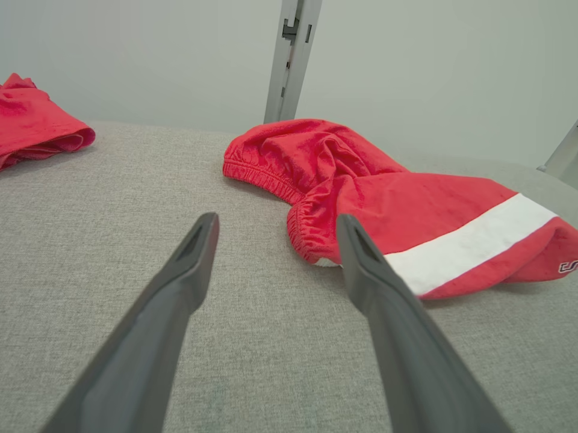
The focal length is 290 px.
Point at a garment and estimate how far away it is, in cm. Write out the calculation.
Position in the image: (400, 204)
Edge pixels: (224, 156), (557, 278)
Size in pixels = √((557 − 224)² + (278 − 156)²) = 355 px
Actual size ≈ 30.5 cm
Distance from the camera = focal length × actual size ÷ size in pixels = 290 × 30.5 ÷ 355 = 24.9 cm
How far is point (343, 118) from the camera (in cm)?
75.5
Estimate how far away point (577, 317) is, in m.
0.239
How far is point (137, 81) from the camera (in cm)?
62.0
